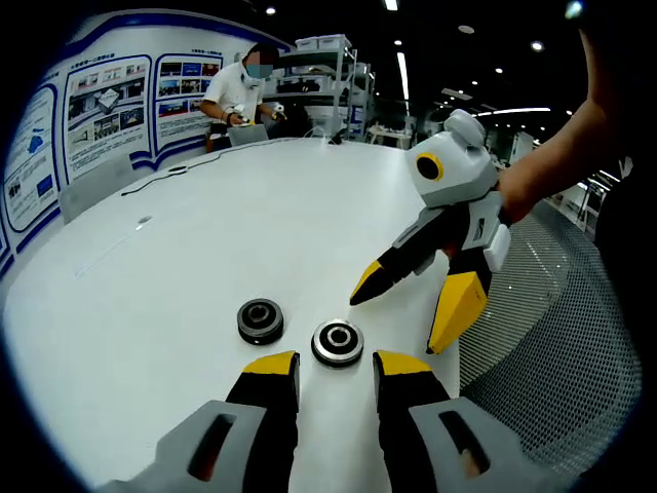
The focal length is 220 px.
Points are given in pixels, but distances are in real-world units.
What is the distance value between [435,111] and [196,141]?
17.184 ft

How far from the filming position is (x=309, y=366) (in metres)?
0.162

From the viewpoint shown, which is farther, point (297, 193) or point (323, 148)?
point (323, 148)

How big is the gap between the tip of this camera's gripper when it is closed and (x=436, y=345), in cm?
5.7

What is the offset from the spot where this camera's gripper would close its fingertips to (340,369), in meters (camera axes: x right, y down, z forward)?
(0.003, 0.039, 0.046)

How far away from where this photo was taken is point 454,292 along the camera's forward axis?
0.116 metres

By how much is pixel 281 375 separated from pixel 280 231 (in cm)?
27.1

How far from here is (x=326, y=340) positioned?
0.540 ft

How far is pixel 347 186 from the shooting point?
546 mm

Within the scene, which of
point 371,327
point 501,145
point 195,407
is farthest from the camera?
point 501,145

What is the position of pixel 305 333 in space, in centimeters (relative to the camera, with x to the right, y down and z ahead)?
(-2.5, 7.5, 19.0)

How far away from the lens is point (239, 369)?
0.496 feet

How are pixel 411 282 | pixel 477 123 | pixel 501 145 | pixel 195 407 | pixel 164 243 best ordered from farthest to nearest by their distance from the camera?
pixel 501 145 > pixel 164 243 > pixel 411 282 > pixel 477 123 > pixel 195 407

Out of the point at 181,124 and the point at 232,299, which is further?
the point at 181,124

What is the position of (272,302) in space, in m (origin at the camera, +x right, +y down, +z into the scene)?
(-0.056, 0.047, 0.194)

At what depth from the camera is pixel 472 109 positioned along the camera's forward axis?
12.881 feet

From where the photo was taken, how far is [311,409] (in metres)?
0.131

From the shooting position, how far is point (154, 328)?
0.163m

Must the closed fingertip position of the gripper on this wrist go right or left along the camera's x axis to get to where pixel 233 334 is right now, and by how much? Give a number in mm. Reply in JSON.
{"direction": "left", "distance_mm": 97}

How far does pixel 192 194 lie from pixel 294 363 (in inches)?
21.69

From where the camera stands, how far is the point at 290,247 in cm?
30.2

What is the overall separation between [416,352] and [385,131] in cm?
490.2

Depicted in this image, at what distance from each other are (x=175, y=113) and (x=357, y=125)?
2.789m

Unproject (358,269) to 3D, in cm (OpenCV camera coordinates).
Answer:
(3.3, 2.2, 27.1)

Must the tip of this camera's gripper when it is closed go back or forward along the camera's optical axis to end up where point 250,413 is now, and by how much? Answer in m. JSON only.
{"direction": "back", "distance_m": 0.058}

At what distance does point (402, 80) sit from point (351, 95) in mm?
2805
